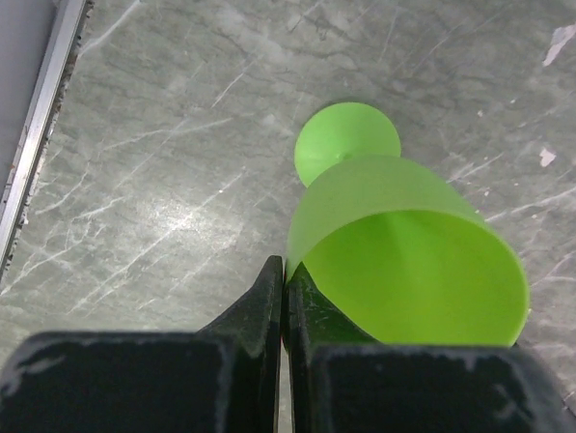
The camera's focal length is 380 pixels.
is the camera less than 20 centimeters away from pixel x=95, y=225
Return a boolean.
false
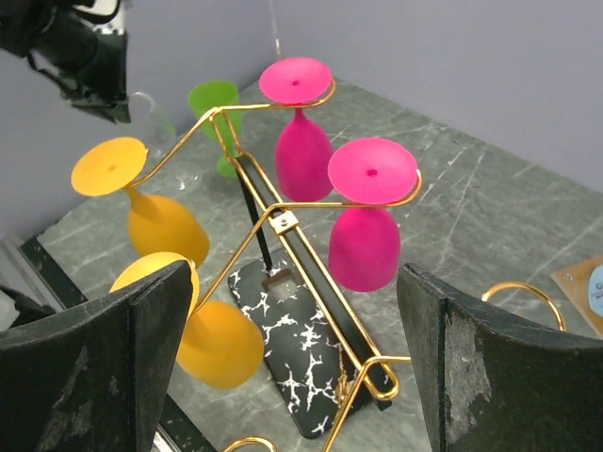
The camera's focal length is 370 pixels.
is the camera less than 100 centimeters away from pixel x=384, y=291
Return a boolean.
true
